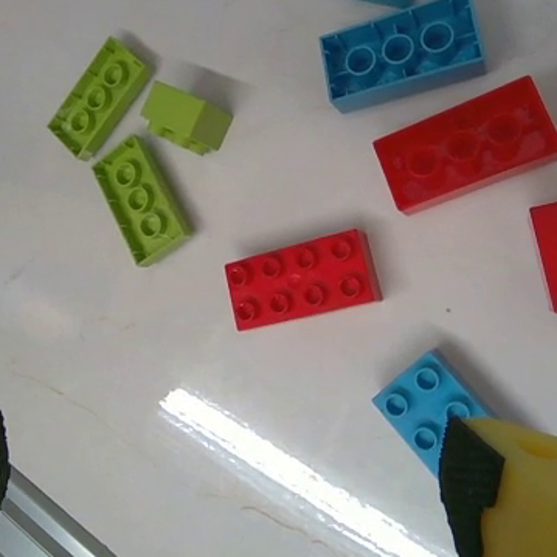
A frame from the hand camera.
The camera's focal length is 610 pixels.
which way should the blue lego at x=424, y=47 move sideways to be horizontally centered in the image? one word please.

left

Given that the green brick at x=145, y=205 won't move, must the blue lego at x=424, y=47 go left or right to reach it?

left

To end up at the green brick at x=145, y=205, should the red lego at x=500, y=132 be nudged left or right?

left

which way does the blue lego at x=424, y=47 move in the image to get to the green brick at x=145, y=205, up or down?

down

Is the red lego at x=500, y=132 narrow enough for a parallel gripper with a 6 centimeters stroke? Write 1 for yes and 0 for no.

1

